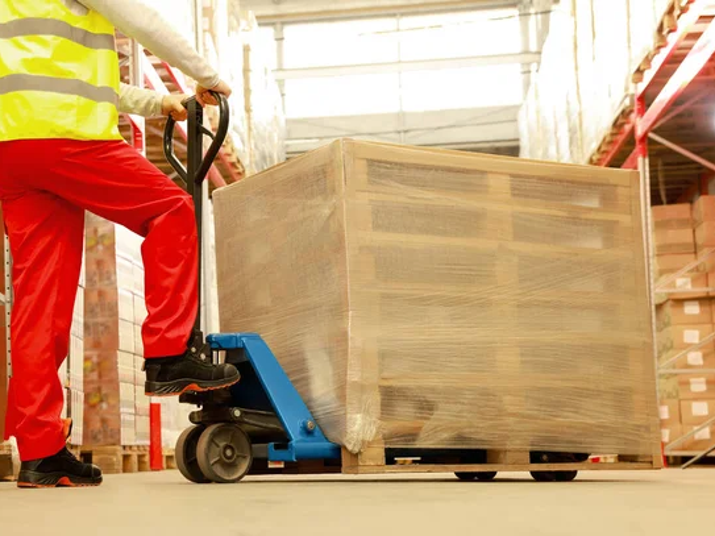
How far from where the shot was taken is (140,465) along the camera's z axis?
7187mm

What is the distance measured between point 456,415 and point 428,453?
239 millimetres

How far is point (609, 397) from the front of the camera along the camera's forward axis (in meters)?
4.26

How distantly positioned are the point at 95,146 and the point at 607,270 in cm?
213

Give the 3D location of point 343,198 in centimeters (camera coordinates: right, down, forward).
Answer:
(-5, -25, 391)

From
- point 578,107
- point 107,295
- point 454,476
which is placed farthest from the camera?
point 578,107

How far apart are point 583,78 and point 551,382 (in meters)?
7.15

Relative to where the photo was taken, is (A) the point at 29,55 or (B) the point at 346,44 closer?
(A) the point at 29,55

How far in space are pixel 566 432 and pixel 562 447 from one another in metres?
0.06

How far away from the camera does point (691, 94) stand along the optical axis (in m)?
9.07

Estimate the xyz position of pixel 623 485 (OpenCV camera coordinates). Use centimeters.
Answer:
(93, 76, 377)

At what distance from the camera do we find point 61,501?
269 centimetres

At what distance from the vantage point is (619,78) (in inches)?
361

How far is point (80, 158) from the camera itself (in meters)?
3.40

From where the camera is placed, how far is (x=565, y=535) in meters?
1.73

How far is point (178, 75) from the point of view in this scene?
29.9 ft

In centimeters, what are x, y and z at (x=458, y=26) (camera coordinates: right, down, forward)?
(187, -445, 1985)

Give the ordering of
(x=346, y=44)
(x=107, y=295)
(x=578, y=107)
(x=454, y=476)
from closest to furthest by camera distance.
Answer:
(x=454, y=476), (x=107, y=295), (x=578, y=107), (x=346, y=44)

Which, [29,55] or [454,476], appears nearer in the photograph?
[29,55]

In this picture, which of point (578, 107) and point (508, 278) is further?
point (578, 107)

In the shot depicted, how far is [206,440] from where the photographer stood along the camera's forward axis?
3.80 m

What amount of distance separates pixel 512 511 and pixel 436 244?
1.93m

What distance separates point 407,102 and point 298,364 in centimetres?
1629
